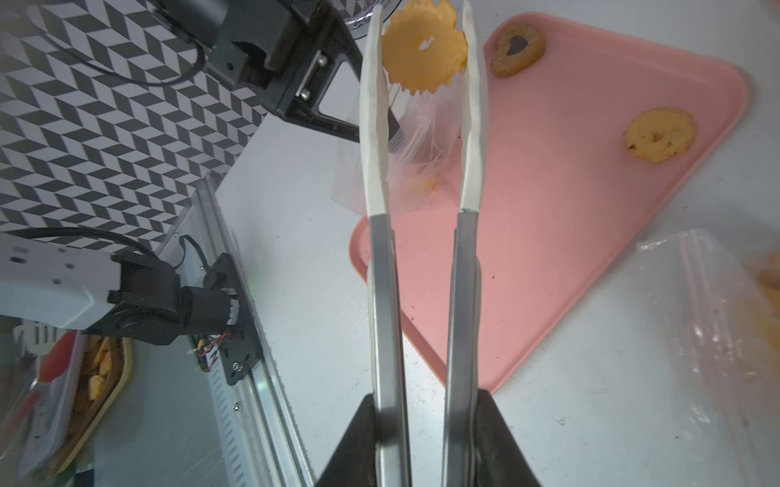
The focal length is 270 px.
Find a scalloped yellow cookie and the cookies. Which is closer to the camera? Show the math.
Scalloped yellow cookie: pixel (424, 46), depth ~ 10.7 cm
Cookies: pixel (658, 135), depth ~ 20.6 cm
Comparison: 10.7 < 20.6
Answer: scalloped yellow cookie
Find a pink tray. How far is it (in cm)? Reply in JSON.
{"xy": [591, 235], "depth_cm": 21.5}
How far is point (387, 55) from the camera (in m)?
0.107
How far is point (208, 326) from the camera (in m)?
0.350
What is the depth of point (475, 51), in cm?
10.0
